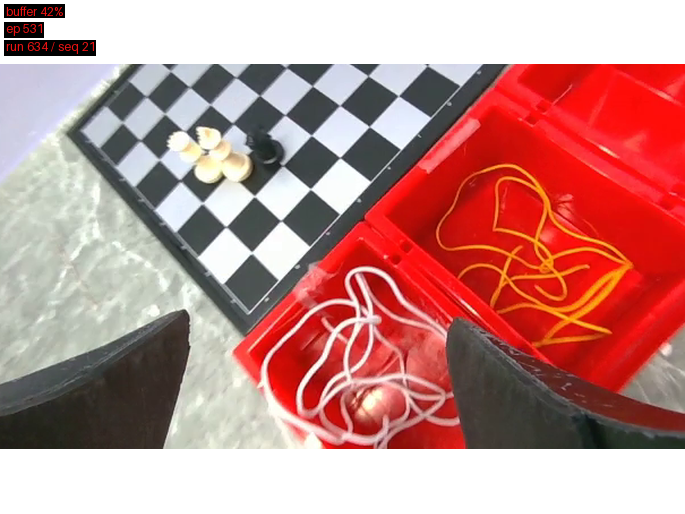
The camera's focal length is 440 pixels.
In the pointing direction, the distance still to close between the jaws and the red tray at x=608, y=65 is 26 cm.
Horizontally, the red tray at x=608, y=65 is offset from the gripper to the right.
